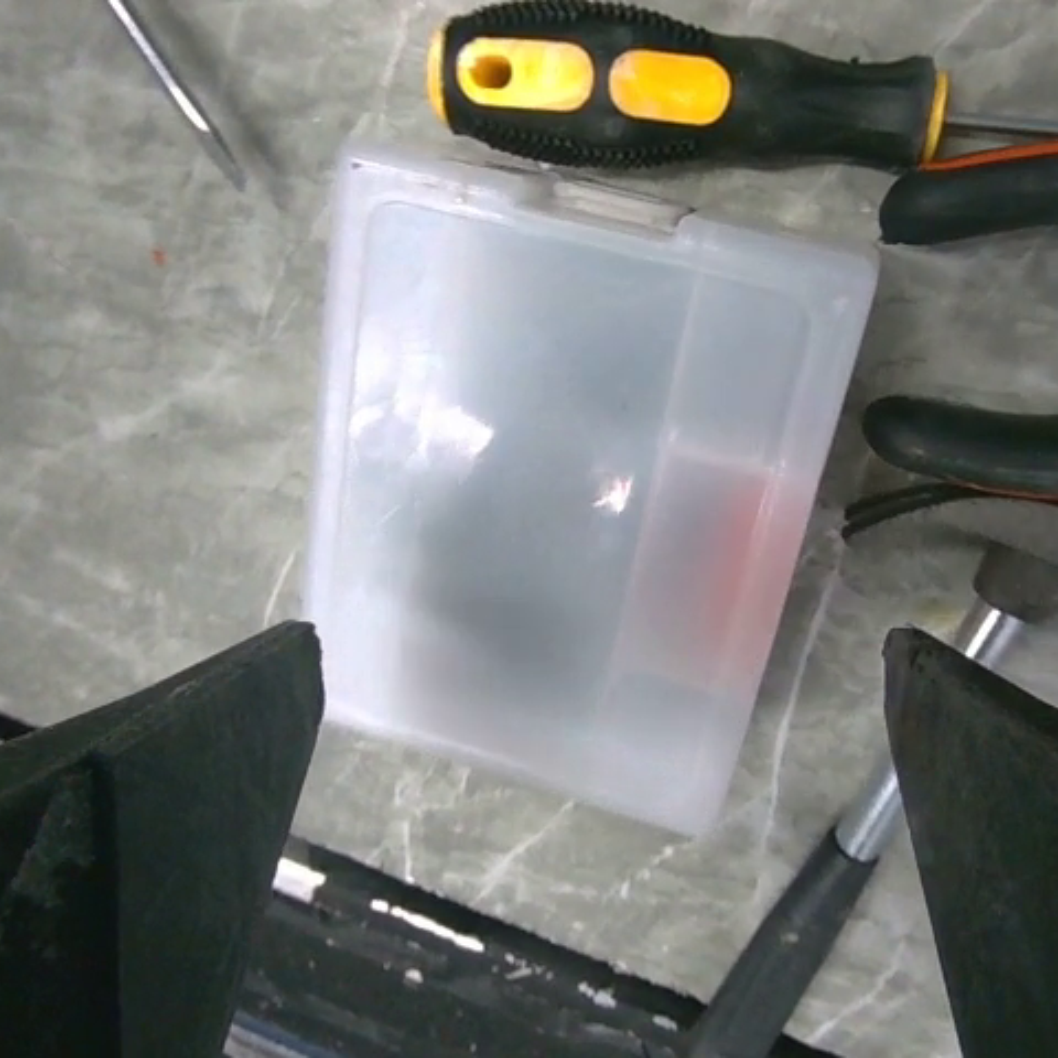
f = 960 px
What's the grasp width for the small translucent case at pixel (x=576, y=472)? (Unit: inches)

approximately 3.3 in

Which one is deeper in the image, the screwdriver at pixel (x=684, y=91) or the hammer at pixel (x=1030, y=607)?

the hammer

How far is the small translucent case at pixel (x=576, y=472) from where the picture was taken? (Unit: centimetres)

approximately 15.7 cm

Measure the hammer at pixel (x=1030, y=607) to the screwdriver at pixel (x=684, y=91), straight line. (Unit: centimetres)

approximately 10.8 cm

